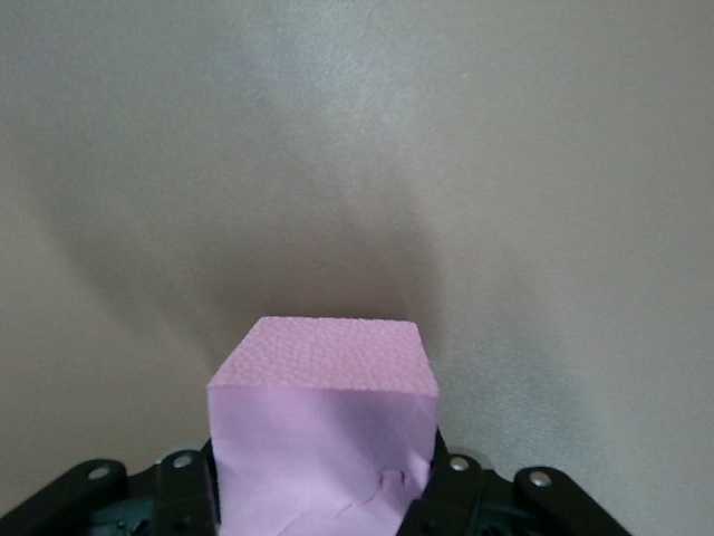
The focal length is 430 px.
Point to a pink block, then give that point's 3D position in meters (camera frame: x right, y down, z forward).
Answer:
(325, 441), at (-0.009, 0.044, 0.112)

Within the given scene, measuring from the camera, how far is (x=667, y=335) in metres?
0.169

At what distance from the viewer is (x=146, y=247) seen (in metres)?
0.171

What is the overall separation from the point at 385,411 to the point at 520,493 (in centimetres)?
3.8

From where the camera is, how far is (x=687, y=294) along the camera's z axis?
166mm

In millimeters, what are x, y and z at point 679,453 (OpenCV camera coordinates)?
(133, 75, 178)

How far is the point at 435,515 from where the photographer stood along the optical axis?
87 mm

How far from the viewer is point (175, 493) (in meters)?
0.096

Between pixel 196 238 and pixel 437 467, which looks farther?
pixel 196 238

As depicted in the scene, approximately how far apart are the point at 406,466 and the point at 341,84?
128mm

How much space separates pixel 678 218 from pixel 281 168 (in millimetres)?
150

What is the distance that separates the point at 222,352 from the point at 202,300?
0.90 inches

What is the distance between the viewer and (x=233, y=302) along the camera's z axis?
6.84 inches

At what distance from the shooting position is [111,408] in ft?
0.606

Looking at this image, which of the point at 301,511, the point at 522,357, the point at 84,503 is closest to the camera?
the point at 84,503

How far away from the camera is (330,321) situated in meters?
0.153

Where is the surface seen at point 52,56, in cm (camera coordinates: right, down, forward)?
(-11.4, -8.0, 15.9)

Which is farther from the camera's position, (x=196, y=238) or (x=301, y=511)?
(x=196, y=238)
